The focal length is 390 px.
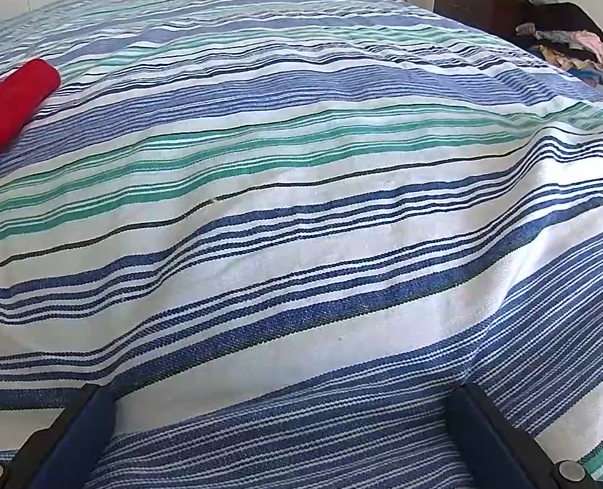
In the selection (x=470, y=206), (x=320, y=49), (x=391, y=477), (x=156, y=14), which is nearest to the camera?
(x=391, y=477)

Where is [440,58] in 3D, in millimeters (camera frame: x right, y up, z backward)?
(126, 168, -307)

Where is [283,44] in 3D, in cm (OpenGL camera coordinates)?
(-1.3, 17.2, -30.3)

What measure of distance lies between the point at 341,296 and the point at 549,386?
0.073m

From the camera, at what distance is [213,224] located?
13.4 centimetres

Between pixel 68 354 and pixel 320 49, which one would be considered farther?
pixel 320 49

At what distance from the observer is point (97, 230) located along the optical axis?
0.133 metres

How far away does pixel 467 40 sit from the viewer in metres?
0.371

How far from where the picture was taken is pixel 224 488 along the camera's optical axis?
8.0 centimetres

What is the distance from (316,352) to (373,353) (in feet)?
0.055

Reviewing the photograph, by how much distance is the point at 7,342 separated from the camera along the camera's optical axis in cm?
9.6

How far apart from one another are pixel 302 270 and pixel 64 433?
0.271 feet

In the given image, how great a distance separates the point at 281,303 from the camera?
0.367 ft

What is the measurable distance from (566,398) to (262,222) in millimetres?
117

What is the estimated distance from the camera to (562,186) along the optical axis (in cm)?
15.6

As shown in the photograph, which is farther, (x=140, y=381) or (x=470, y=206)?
(x=470, y=206)

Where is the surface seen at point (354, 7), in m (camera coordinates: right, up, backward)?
(0.079, 0.332, -0.472)

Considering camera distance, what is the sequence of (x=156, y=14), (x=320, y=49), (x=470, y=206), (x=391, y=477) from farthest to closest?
(x=156, y=14) → (x=320, y=49) → (x=470, y=206) → (x=391, y=477)

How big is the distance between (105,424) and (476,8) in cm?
177.9

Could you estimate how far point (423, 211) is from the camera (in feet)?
0.477

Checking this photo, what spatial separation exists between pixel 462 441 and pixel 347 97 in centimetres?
19.0

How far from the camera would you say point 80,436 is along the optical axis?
0.250 ft
